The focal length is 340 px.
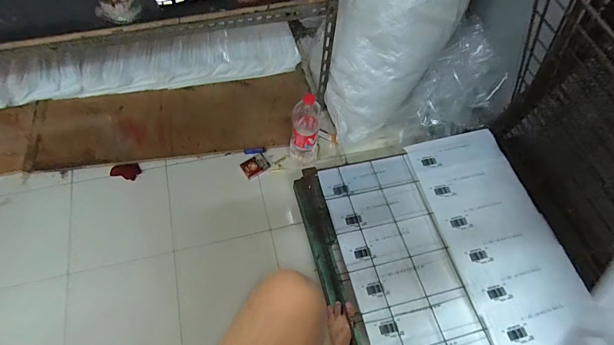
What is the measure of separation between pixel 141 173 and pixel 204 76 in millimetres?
426

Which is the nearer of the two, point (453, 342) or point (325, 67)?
point (453, 342)

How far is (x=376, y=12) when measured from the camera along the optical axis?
3.450 ft

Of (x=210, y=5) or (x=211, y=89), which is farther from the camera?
(x=211, y=89)

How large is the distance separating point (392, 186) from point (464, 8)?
2.014 feet

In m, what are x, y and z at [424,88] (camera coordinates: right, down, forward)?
(0.408, -0.294, 1.192)

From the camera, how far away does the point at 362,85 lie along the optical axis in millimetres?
1127

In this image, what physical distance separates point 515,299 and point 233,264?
0.752 meters

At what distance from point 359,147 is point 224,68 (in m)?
0.590

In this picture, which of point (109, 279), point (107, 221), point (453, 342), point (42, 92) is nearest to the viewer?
point (453, 342)

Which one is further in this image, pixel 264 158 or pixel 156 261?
pixel 264 158

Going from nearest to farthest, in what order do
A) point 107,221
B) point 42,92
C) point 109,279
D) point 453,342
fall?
point 453,342
point 109,279
point 107,221
point 42,92

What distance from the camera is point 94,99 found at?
3.999ft

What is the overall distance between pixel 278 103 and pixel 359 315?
0.808m

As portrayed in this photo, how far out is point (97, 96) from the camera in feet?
3.943

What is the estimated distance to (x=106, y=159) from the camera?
1.116 meters

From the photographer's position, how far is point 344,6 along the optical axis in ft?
3.758

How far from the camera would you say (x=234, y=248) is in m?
1.025

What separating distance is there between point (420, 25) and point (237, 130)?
0.700 metres

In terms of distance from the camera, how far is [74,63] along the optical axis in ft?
3.915

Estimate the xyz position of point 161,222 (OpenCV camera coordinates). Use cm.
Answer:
(-45.6, 15.9, 104.0)

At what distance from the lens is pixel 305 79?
4.576 ft

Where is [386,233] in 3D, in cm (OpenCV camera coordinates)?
(21.8, 16.7, 93.6)
